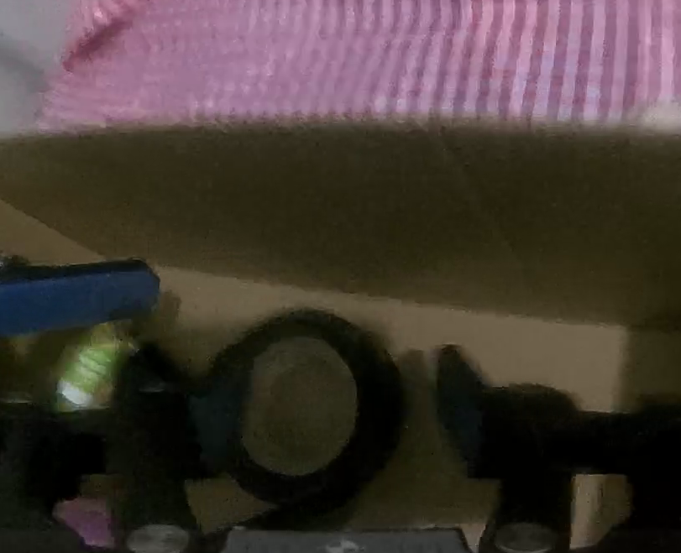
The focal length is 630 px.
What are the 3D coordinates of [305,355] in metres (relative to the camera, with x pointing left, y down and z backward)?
(0.011, 0.026, -0.204)

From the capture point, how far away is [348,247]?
0.532 feet

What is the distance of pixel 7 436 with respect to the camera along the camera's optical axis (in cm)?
7.5

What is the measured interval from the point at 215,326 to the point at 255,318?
0.019 metres

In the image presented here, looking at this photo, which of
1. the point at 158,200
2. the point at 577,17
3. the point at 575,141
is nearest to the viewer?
the point at 575,141

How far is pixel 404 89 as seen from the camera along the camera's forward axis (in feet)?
0.757

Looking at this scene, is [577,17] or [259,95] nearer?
[577,17]

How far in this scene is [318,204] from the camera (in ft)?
0.449

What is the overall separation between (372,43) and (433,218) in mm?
147

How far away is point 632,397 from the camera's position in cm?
16.6

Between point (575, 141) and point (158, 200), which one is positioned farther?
point (158, 200)

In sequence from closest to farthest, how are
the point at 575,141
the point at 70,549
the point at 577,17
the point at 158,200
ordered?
the point at 70,549, the point at 575,141, the point at 158,200, the point at 577,17

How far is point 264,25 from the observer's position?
275mm

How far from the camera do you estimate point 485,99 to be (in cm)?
21.4

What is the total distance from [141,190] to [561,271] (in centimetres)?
11.5

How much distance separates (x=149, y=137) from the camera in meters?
0.137

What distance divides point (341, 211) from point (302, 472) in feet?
0.309

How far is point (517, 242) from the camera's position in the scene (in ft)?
0.421

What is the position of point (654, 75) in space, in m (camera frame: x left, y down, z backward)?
(-0.106, -0.065, -0.186)

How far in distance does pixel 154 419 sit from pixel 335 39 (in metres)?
0.210

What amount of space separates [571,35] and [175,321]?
0.188 meters

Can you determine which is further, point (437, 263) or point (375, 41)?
point (375, 41)

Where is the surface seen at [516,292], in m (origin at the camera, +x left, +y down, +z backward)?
(-0.047, 0.005, -0.165)
